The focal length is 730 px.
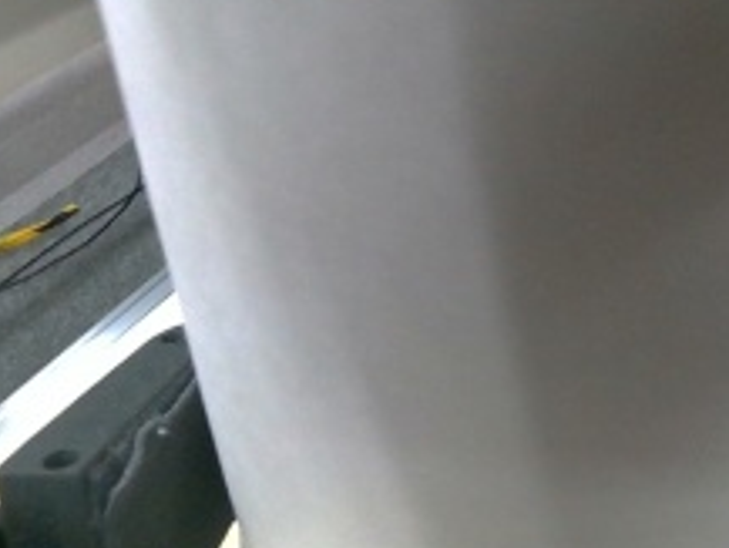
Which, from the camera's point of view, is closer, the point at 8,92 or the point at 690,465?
the point at 690,465

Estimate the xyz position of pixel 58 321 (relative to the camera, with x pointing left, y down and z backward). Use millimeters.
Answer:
(546, 88, -1432)

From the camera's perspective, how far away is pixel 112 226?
1.601 metres

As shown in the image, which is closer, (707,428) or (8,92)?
(707,428)

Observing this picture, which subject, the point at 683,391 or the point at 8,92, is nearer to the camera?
the point at 683,391

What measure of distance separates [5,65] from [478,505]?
1656mm

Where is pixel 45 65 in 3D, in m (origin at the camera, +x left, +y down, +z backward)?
(0.619, -0.411, -1.579)

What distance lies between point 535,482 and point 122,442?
41 millimetres

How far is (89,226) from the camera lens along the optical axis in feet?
5.250

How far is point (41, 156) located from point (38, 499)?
6.081 feet

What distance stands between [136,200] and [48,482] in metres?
1.655

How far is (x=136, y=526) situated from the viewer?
7.3cm

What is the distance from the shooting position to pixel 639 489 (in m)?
0.050

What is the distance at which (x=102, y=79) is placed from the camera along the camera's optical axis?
194.4 cm

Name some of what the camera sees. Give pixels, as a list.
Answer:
- cup [646,284]

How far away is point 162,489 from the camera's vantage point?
0.250 ft

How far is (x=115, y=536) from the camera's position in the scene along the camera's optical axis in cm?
7.0

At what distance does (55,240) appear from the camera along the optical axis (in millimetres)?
1583
